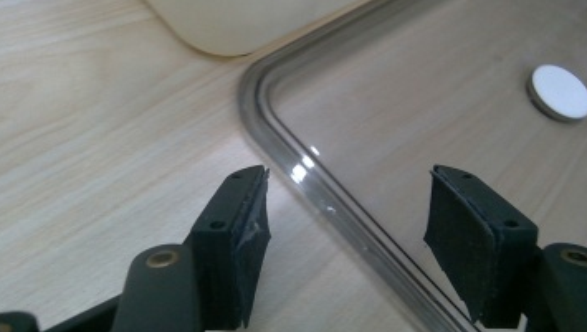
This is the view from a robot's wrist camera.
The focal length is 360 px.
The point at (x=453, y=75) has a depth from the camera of 186 mm.
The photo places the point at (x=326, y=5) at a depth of 169 mm.
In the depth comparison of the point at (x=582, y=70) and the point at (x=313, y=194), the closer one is the point at (x=313, y=194).
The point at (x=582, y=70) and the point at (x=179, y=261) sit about 256 mm from each other.
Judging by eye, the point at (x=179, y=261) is 66 mm from the camera.
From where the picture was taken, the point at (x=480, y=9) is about 217 mm away.
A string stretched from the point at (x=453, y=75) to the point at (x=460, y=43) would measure 26 mm.
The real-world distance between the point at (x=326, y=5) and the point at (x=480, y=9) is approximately 114 mm.
